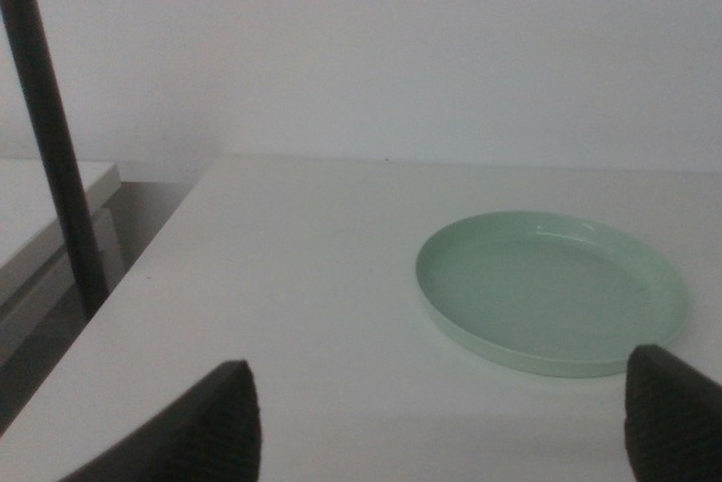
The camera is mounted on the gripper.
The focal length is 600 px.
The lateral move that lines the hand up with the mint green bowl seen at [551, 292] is 8.4 cm right.
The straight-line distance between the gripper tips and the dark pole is 36.6 cm.
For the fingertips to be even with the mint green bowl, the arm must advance 28.5 cm.
